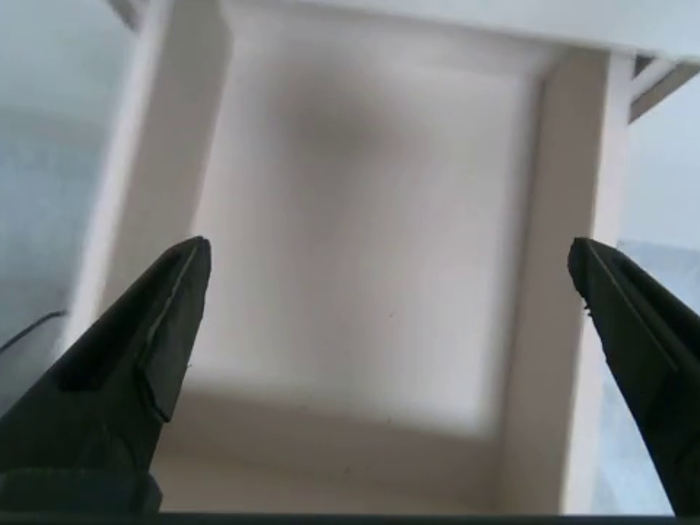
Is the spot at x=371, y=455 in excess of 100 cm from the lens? no
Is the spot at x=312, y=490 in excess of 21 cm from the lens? yes
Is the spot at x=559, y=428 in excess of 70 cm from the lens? no
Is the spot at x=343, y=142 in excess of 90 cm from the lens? no
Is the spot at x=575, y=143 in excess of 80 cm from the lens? no
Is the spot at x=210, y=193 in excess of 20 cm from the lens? yes
